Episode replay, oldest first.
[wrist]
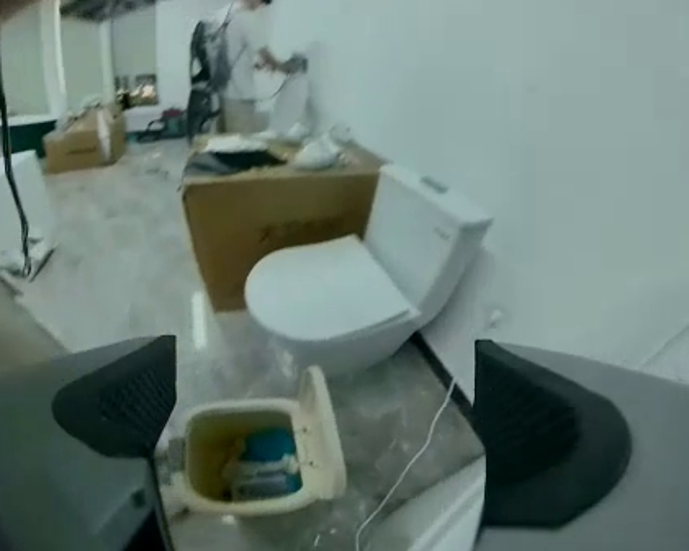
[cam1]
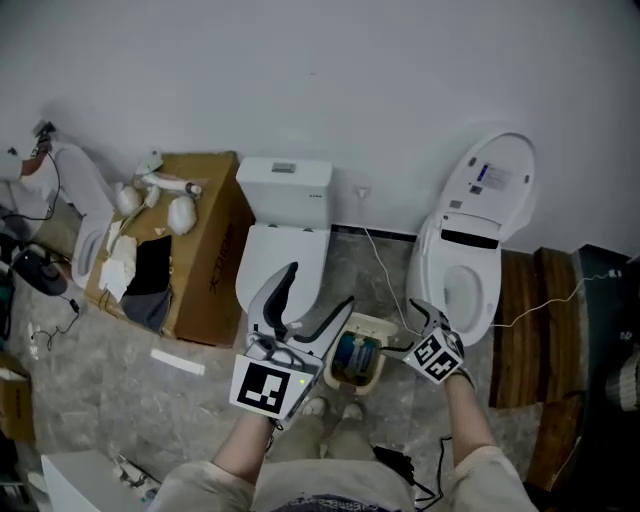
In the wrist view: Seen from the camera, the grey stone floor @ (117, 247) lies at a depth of 105 cm.
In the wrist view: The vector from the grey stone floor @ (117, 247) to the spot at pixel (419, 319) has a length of 153 cm.
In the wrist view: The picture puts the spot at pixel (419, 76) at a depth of 69 cm.
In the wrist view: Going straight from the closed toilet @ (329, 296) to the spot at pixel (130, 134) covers 351 cm.
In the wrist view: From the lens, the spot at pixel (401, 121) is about 84 cm away.
